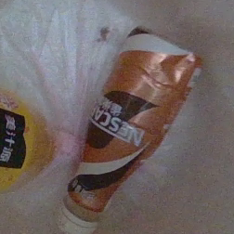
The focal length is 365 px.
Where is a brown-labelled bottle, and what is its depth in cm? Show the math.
Pixel: (127, 124)
Endpoints: (88, 123), (152, 154)
Size in pixels = √((152 - 88)² + (154 - 123)²) = 71 px
True size ≈ 5.0 cm
Depth = focal length × true size / size in pixels = 365 × 5.0 / 71 = 25.7 cm
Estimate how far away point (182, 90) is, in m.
0.246
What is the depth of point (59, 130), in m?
0.300
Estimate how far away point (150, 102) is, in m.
0.240
